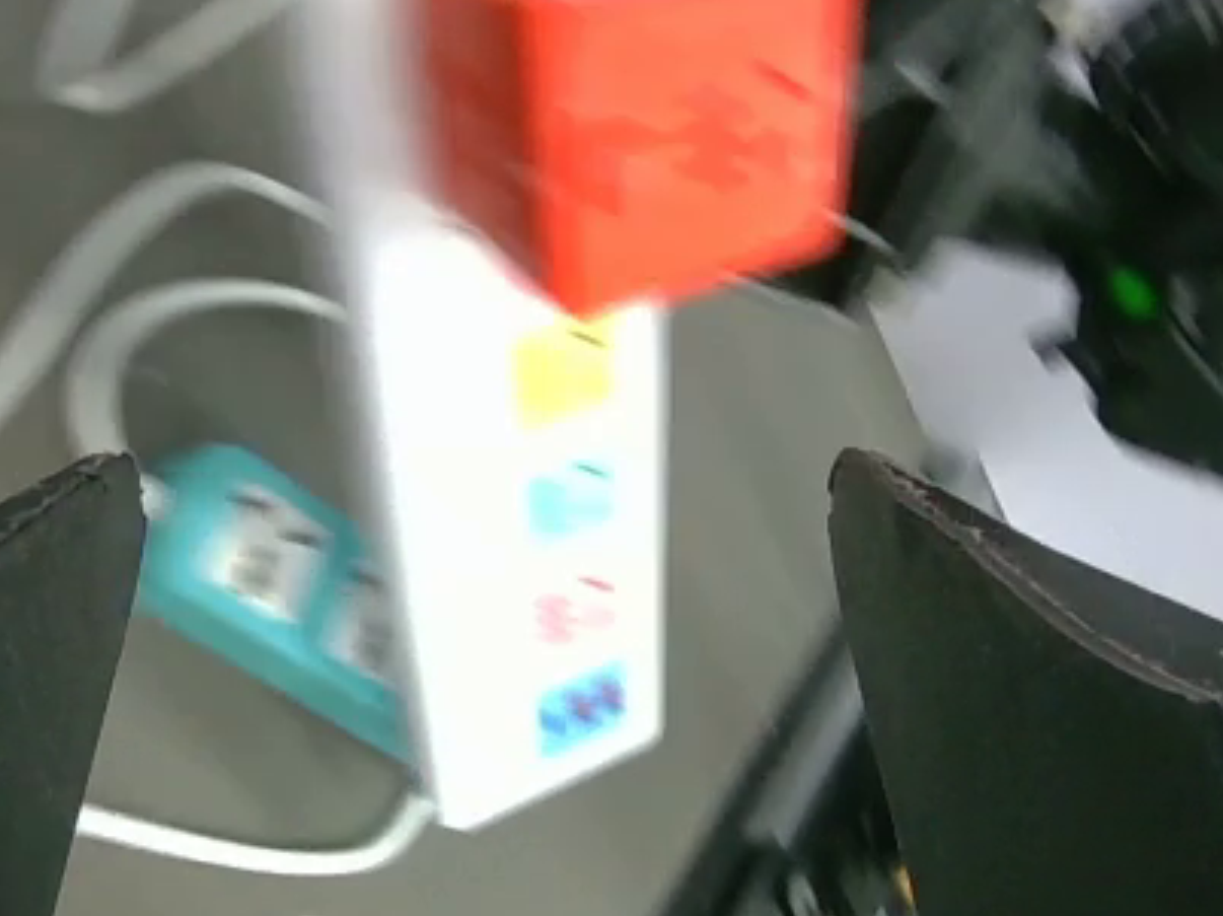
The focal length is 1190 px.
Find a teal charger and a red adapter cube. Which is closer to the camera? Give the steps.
Teal charger: at (257, 570), depth ≈ 35.9 cm
Red adapter cube: at (634, 59), depth ≈ 19.3 cm
Depths: 19.3 < 35.9
Closer to the camera: red adapter cube
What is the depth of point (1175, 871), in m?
0.074
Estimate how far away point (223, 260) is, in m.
0.416
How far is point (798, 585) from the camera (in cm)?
64.5
